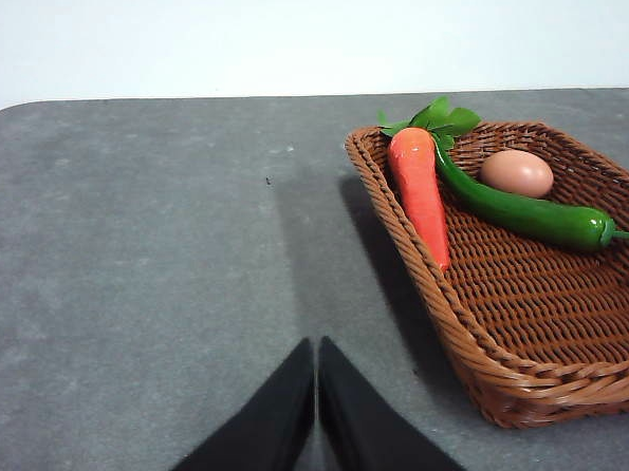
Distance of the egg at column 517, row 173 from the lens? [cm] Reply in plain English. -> Along the camera's viewing axis, the egg at column 517, row 173 is 39.7cm out.
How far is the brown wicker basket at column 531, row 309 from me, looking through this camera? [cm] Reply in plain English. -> The camera sees the brown wicker basket at column 531, row 309 at a depth of 30.1cm.
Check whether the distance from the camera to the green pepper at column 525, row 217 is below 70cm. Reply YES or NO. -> YES
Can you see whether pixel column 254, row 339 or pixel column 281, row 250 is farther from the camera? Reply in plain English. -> Of the two, pixel column 254, row 339 and pixel column 281, row 250, the farther is pixel column 281, row 250.
